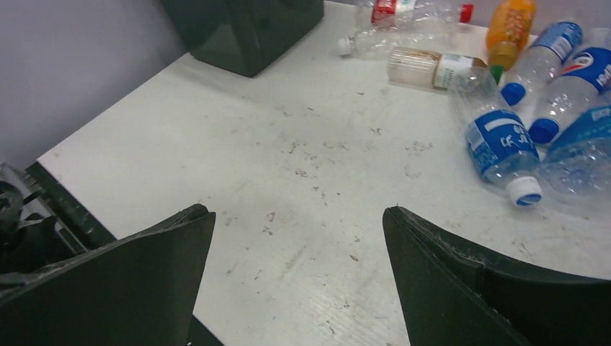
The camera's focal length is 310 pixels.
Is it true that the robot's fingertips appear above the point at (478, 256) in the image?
yes

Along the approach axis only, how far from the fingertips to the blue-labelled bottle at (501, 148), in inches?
6.7

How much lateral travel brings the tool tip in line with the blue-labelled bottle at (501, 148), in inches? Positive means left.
-9.2

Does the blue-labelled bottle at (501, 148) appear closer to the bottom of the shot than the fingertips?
no

